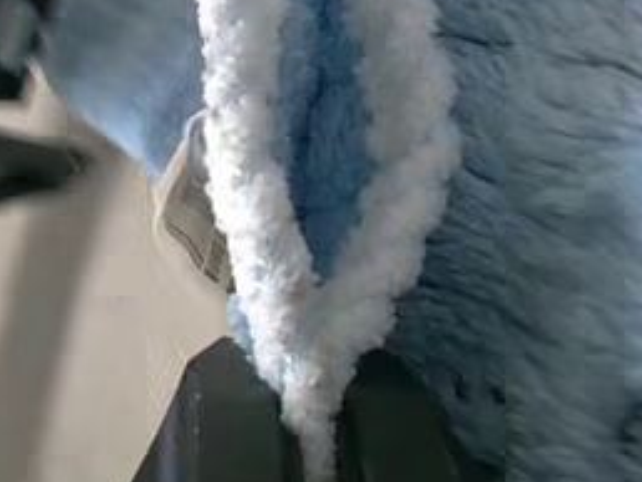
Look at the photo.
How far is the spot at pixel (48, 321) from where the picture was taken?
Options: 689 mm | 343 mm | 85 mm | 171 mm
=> 343 mm
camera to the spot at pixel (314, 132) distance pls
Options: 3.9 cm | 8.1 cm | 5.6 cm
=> 8.1 cm
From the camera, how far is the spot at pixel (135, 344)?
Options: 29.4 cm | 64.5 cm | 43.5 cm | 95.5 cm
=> 29.4 cm
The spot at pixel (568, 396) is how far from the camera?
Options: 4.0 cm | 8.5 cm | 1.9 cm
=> 8.5 cm
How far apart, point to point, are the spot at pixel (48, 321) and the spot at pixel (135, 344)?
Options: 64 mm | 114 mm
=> 64 mm
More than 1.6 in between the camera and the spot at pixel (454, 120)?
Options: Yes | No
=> Yes
